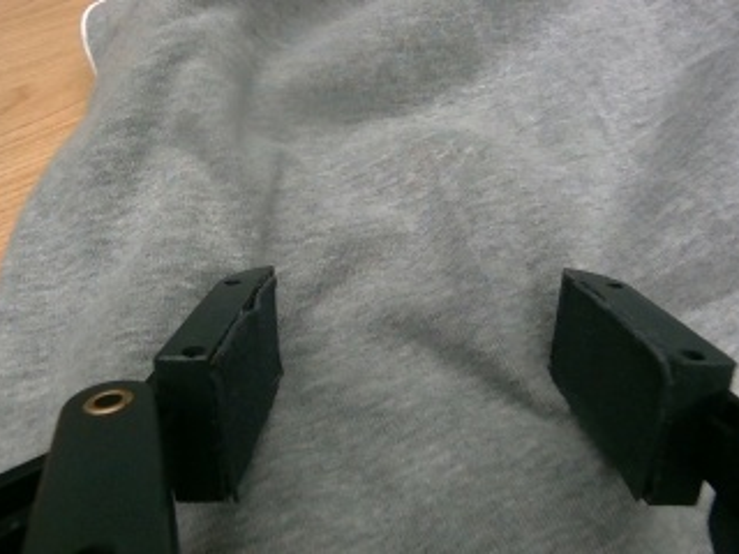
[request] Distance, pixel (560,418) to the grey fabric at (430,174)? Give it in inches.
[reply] That's roughly 2.4 in.
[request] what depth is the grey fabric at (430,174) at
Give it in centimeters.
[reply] It's roughly 11.8 cm from the lens.
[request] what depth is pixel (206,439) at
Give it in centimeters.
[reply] It's roughly 6.9 cm from the lens.
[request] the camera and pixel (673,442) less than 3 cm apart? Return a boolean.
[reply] False
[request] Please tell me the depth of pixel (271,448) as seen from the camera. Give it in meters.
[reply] About 0.088 m from the camera.
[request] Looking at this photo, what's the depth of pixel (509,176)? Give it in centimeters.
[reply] 11.4 cm, roughly.
